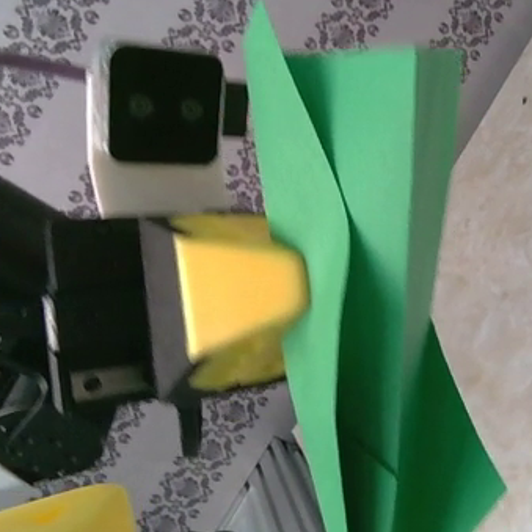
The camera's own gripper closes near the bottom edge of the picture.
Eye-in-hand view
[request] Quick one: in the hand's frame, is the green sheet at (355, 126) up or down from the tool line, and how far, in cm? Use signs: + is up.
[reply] 4.6
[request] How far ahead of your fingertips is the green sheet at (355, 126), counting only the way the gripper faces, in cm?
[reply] 6.1
